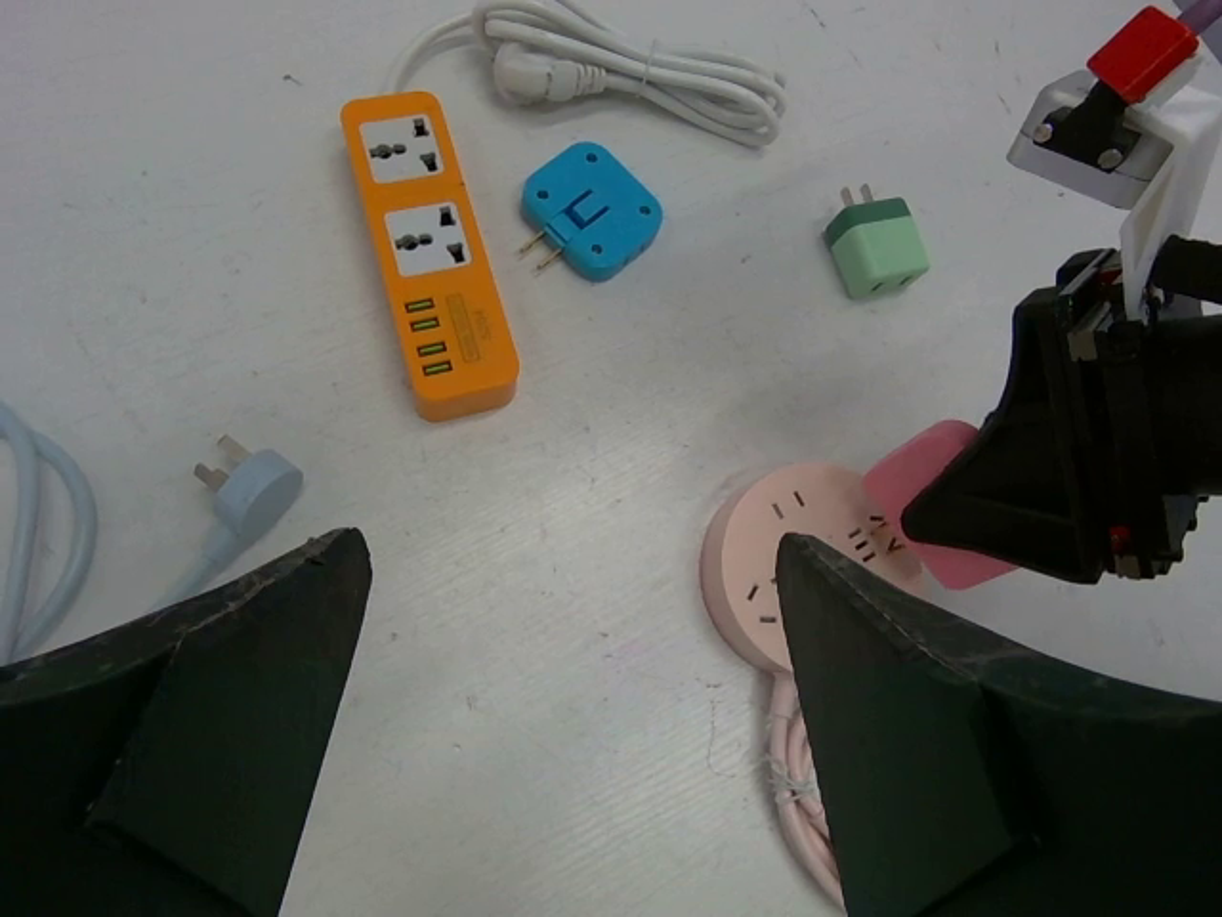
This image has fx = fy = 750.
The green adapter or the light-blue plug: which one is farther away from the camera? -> the green adapter
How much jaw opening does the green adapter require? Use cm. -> 4.7 cm
